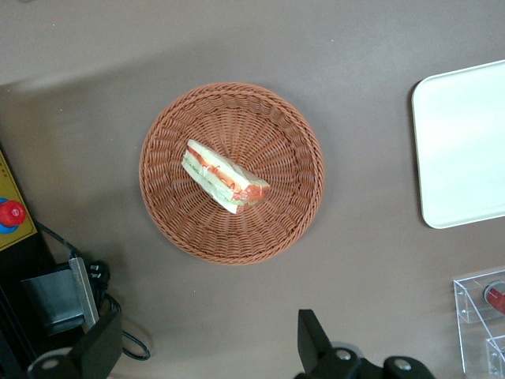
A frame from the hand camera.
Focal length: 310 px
The true width of the basket is 28.9 cm.
Checking the sandwich against the basket, the one with less depth is the sandwich.
